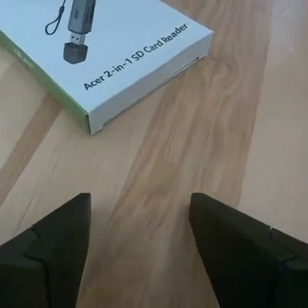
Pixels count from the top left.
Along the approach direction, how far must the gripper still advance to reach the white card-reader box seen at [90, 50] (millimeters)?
47 mm
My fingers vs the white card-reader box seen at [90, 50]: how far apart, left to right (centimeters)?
Left by 2.3 cm
